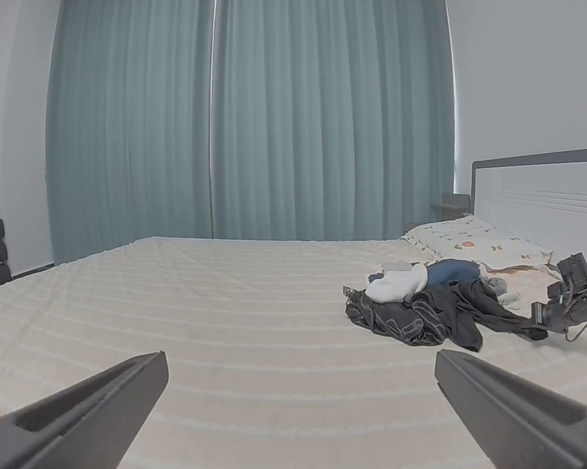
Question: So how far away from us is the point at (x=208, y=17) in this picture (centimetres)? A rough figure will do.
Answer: 177

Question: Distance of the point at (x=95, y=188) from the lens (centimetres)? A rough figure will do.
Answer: 210

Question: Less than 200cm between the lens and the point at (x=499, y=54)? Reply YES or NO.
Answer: YES.

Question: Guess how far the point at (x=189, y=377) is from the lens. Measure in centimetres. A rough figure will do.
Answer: 48

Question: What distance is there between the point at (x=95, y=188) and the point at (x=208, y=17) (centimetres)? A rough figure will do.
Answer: 161

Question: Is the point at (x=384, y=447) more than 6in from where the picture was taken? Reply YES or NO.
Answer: YES.

